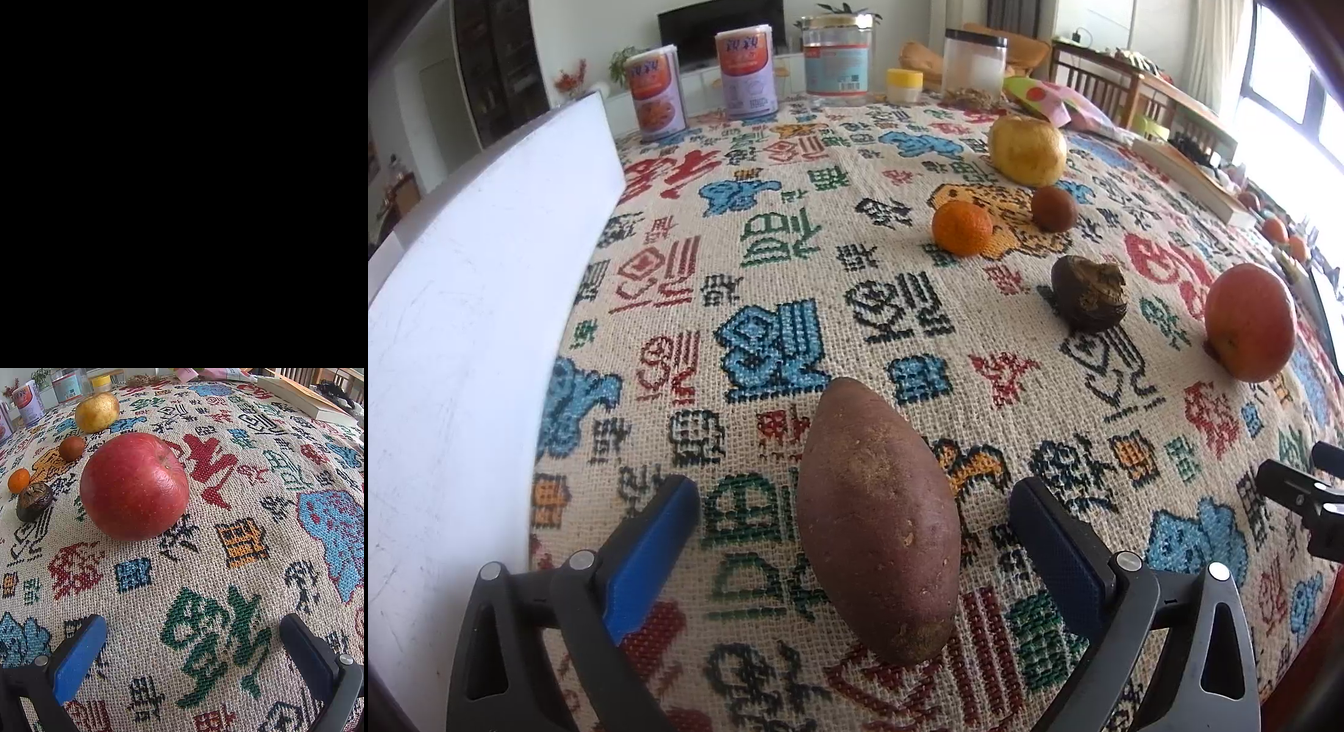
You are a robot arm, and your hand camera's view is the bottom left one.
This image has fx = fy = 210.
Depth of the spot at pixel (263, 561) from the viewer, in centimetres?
12.5cm.
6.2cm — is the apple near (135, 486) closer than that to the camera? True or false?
False.
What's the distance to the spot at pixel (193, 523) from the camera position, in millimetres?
143mm.
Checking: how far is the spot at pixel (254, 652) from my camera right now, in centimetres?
9.8cm.
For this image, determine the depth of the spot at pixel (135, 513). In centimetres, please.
10.0cm.
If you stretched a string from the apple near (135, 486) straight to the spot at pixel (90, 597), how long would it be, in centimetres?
7.5cm.
